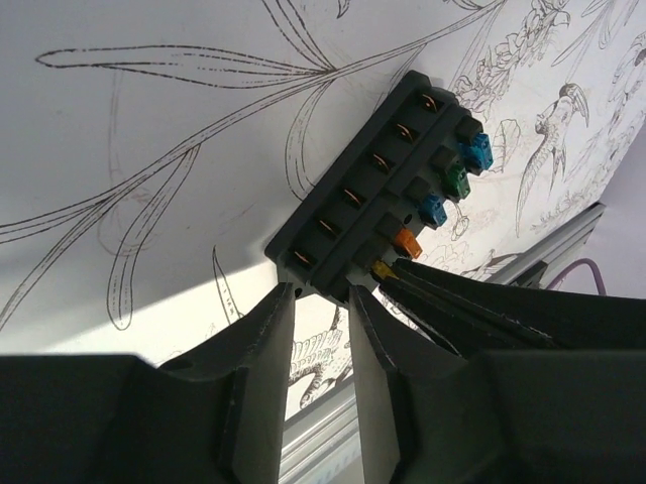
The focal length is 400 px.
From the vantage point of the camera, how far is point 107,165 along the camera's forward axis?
0.100 metres

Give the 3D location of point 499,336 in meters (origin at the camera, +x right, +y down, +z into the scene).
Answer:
(0.050, 0.026, 0.112)

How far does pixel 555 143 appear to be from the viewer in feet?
1.023

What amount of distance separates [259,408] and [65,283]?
7.1cm

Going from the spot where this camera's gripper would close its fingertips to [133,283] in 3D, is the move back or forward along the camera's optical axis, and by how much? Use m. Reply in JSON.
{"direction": "back", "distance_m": 0.026}

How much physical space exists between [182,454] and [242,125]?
3.78 inches

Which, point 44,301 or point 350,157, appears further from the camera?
point 350,157

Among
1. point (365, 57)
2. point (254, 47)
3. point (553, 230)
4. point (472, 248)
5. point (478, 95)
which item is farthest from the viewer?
point (553, 230)

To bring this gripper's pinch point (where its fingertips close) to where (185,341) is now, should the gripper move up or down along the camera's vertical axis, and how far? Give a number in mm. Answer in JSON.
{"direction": "down", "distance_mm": 20}

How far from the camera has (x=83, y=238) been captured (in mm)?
106

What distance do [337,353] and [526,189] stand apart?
0.208 meters

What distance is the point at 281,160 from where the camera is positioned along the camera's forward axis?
0.137 meters

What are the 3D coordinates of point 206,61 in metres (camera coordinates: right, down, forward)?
(-0.031, -0.048, 0.102)

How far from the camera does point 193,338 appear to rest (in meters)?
0.155

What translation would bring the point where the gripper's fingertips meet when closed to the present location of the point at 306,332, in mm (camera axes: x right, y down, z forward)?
(-3, 29, 61)

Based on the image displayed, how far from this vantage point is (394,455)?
2.58 inches

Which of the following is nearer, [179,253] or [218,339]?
[218,339]

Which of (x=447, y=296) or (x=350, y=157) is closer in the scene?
(x=447, y=296)

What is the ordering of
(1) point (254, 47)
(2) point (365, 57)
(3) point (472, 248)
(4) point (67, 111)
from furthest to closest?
(3) point (472, 248)
(2) point (365, 57)
(1) point (254, 47)
(4) point (67, 111)

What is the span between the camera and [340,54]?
0.425ft

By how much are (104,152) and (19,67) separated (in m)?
0.024

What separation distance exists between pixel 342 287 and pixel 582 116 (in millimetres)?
293

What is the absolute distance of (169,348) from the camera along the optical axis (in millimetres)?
149

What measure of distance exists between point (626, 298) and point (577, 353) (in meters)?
0.078

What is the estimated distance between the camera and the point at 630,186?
1.838ft

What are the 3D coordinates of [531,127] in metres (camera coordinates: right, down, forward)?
(0.140, -0.078, 0.264)

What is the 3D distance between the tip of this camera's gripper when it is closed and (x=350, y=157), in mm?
54
